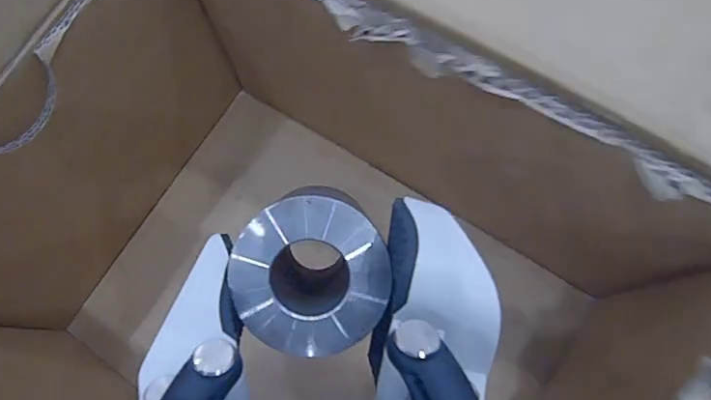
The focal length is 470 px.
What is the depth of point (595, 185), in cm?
19.2
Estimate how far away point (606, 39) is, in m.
0.160
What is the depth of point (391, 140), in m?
0.280
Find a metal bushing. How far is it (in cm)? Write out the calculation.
Location: (280, 297)
Edges: (271, 204), (348, 347)
Size in the image = √((348 - 271)² + (347 - 204)²) = 162 px
Physical size ≈ 3.6 cm
Distance = focal length × physical size / size in the image = 470 × 3.6 / 162 = 10.4 cm
